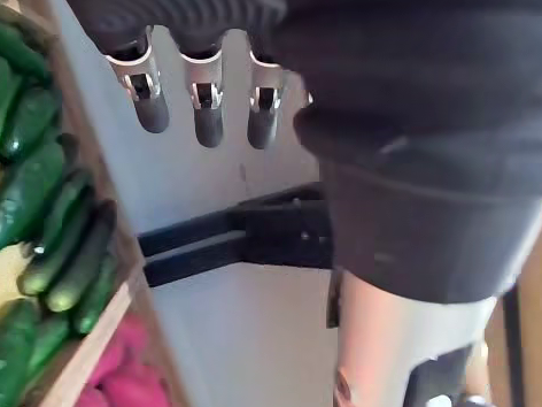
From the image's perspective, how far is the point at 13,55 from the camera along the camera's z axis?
39.5 cm

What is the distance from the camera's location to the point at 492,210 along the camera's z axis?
6.5 centimetres

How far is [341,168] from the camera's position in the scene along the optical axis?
0.227 ft

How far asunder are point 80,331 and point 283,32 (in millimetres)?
418

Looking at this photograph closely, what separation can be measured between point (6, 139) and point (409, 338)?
1.427 feet

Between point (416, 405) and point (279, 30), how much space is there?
0.12 metres

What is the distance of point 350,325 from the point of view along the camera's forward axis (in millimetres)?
106

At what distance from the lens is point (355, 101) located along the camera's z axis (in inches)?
2.41

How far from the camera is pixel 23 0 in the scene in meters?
0.43

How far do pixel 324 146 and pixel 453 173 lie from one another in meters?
0.02

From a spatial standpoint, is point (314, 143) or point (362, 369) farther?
point (362, 369)

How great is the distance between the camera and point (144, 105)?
15.9 centimetres

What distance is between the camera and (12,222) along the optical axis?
337mm

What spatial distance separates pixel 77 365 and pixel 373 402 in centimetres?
33.9

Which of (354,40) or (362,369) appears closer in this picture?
(354,40)

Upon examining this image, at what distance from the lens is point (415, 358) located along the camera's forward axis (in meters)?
0.10

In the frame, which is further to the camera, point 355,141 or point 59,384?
point 59,384

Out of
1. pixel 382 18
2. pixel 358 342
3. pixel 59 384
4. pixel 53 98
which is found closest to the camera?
pixel 382 18

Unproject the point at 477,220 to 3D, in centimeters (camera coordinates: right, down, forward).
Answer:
(3.9, 0.3, 6.6)

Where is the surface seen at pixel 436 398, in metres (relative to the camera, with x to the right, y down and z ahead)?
(0.053, 0.062, 0.112)

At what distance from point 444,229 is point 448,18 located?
1.57 inches

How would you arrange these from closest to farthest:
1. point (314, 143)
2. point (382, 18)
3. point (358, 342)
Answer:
1. point (382, 18)
2. point (314, 143)
3. point (358, 342)

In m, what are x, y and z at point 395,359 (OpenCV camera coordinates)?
(0.036, 0.045, 0.103)
